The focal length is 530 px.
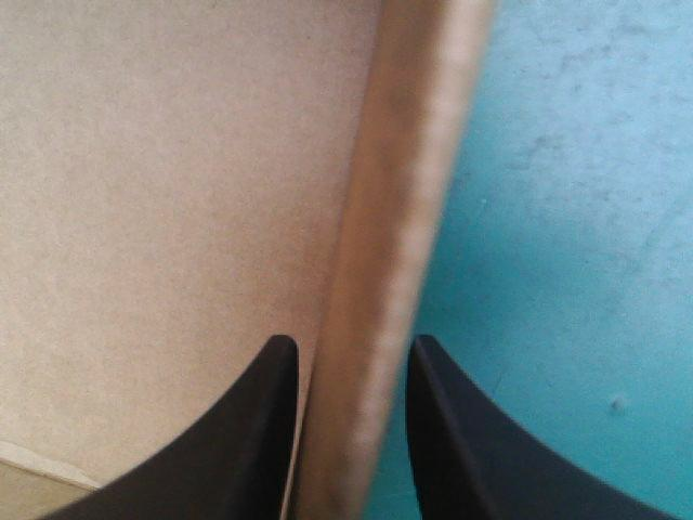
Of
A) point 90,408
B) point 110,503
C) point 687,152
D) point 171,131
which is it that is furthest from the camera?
point 90,408

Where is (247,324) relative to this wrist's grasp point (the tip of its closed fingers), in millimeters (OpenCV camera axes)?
(-31, -5, 38)

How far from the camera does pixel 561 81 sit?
129 mm

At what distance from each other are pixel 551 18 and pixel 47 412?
0.190 meters

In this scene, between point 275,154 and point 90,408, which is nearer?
point 275,154

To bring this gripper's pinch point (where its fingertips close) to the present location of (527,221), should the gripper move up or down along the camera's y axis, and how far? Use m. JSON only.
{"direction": "up", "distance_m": 0.036}

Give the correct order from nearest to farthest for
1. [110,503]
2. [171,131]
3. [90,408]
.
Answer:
[110,503], [171,131], [90,408]

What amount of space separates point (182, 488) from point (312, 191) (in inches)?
3.64

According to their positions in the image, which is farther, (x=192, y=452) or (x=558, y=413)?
(x=558, y=413)

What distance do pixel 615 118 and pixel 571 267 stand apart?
1.50 inches

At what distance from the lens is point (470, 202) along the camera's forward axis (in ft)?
0.459

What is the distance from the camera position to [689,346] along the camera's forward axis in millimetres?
140

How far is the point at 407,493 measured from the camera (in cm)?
16.6

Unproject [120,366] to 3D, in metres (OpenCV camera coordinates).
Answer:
(-0.072, 0.042, 0.172)

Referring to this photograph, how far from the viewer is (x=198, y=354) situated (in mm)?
165

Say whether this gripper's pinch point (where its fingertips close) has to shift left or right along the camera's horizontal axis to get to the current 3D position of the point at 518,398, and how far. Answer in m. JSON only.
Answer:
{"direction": "right", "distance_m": 0.047}

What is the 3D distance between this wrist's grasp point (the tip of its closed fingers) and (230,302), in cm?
5.3

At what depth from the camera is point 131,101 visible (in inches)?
5.86

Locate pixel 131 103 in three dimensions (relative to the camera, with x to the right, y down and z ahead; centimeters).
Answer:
(-5.9, -3.6, 14.9)

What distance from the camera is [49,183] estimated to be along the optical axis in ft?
0.523

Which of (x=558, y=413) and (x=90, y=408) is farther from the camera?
(x=90, y=408)

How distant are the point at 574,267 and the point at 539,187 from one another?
0.90 inches

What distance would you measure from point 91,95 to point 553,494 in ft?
0.479

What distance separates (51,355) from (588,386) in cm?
16.4

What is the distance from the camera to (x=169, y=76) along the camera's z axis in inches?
5.71

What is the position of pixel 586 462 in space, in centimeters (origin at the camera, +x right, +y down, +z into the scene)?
(6.8, 6.4, 15.2)

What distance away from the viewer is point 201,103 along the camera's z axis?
145 mm
